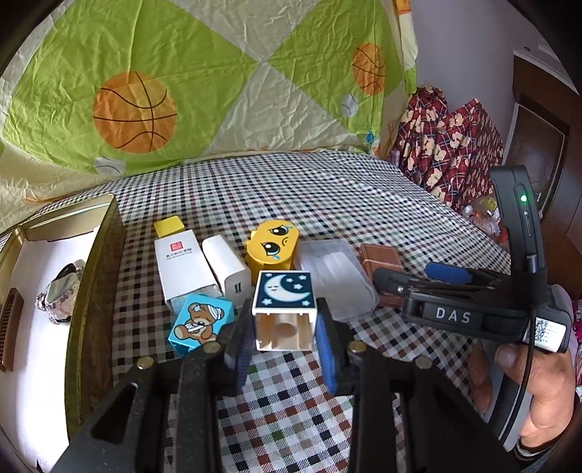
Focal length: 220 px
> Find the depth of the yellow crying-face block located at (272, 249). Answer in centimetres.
17.9 centimetres
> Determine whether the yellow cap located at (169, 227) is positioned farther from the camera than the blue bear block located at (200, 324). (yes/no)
yes
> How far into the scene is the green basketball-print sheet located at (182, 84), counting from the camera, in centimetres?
26.8 centimetres
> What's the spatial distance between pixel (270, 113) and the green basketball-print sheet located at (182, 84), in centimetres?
18.9 centimetres
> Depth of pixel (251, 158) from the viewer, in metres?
0.431 metres
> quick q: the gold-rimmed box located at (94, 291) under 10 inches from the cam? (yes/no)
yes
